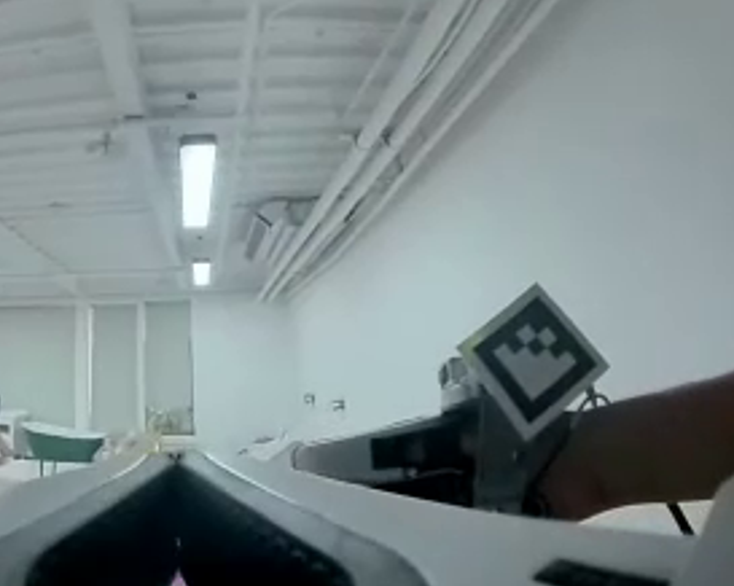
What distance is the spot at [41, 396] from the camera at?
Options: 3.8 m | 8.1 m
3.8 m
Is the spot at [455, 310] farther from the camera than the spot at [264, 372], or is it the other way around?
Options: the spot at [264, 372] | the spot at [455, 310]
the spot at [264, 372]
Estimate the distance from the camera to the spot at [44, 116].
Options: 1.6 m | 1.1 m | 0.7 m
1.6 m
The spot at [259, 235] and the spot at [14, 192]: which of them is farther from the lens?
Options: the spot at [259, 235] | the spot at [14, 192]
the spot at [259, 235]
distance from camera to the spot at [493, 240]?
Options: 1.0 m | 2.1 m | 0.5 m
2.1 m
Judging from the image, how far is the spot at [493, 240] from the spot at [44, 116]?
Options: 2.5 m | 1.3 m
2.5 m
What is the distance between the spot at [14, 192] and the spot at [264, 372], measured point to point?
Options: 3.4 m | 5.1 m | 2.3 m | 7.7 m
3.4 m
